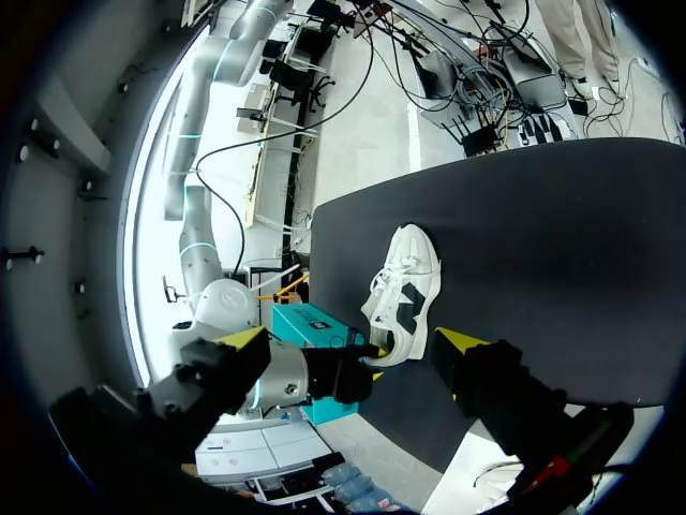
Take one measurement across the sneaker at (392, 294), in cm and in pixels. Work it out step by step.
Physical size ≈ 12.0 cm
Opposite edges: (369, 289), (430, 304)
Size in pixels = √((430 − 369)² + (304 − 289)²) = 63 px
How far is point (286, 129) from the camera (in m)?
3.221
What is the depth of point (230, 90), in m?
2.734
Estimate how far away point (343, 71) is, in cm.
243.3
